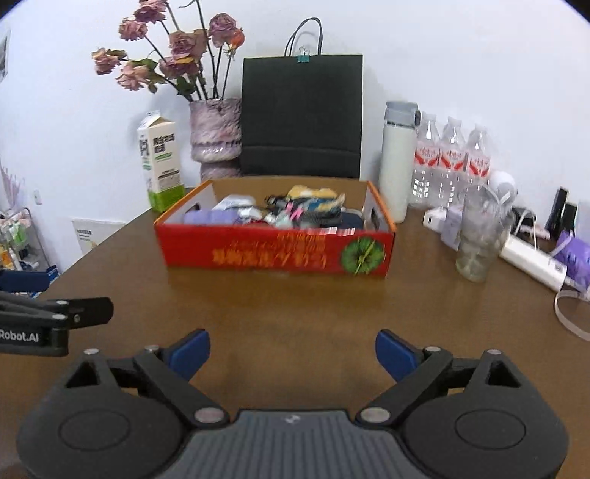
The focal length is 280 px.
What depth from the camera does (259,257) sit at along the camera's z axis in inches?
14.42

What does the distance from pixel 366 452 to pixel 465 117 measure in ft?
2.226

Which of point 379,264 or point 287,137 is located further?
point 287,137

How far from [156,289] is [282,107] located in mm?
410

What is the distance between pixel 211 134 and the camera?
0.566 meters

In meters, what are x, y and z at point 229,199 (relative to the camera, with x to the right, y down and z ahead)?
(-0.120, -0.076, 0.510)

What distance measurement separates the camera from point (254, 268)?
1.248 feet

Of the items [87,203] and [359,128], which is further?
[87,203]

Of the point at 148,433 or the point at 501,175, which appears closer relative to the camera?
the point at 148,433

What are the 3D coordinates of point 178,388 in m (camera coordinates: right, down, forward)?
(-0.031, 0.038, 0.061)

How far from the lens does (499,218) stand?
31.1cm

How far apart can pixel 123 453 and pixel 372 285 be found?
34.7cm

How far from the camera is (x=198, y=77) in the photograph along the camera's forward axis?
1.596 feet

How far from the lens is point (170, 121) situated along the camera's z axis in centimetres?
53.6

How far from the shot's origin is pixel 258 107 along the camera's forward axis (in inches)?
20.96

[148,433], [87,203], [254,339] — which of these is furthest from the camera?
[87,203]

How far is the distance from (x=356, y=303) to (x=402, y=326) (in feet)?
0.202

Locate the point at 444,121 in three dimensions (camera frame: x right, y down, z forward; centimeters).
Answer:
(33.0, -27.2, 52.9)

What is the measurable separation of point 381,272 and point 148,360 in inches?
12.80

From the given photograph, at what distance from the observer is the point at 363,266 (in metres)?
0.356

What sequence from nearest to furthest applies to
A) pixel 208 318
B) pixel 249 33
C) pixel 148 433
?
pixel 148 433
pixel 208 318
pixel 249 33

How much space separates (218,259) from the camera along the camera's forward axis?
14.81 inches

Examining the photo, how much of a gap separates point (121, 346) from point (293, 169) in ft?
1.491
